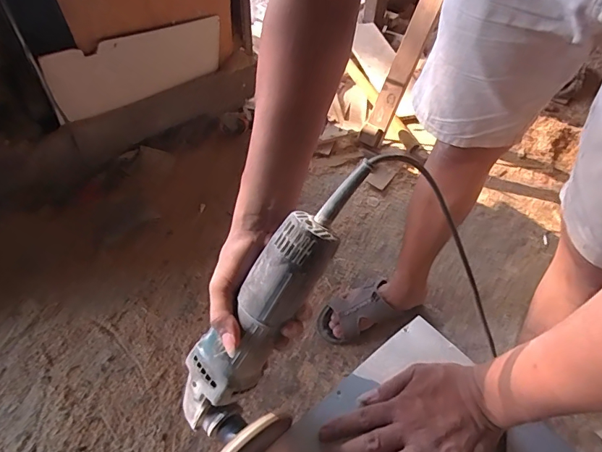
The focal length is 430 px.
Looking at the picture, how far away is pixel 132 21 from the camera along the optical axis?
3.227ft

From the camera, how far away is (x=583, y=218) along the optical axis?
0.524m

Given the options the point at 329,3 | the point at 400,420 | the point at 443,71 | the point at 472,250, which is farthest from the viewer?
the point at 472,250

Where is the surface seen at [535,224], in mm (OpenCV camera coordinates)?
(677, -7, 1272)

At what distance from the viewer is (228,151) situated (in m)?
1.390

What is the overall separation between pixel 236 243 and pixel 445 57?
41.7cm

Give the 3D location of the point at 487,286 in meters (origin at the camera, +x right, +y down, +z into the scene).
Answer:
(0.480, 0.153, 1.146)

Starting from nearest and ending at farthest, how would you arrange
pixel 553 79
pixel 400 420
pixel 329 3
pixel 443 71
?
pixel 329 3 → pixel 400 420 → pixel 553 79 → pixel 443 71

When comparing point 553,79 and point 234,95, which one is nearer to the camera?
point 553,79

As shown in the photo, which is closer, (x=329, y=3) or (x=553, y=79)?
(x=329, y=3)

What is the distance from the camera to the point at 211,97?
4.221 feet

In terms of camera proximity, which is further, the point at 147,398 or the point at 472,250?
the point at 472,250

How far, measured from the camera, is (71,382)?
92.9 cm

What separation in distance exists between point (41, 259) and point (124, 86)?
60.0 centimetres

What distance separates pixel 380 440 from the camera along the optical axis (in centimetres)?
43.6

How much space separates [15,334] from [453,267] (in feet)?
3.565

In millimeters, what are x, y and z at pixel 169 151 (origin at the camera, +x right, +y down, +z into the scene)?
(-413, -234, 1312)

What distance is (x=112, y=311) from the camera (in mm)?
1031

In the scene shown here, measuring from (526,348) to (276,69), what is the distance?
1.102 feet

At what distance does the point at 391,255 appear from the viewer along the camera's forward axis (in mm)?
1177

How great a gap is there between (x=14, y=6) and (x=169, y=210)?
2.029ft

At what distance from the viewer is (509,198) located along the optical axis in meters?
1.343

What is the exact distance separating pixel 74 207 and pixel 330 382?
892 mm
